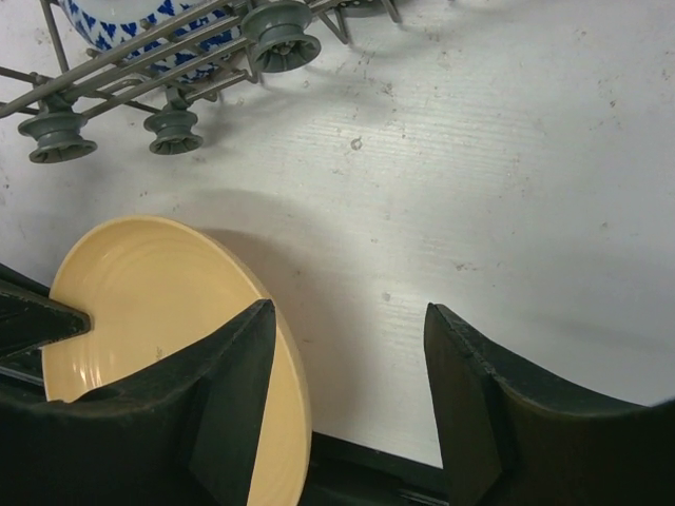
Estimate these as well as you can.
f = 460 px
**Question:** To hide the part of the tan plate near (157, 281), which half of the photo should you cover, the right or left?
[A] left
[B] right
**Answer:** [A] left

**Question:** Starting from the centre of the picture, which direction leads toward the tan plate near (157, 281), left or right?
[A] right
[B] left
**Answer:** [B] left

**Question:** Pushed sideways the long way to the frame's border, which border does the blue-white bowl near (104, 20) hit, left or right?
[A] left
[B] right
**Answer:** [B] right

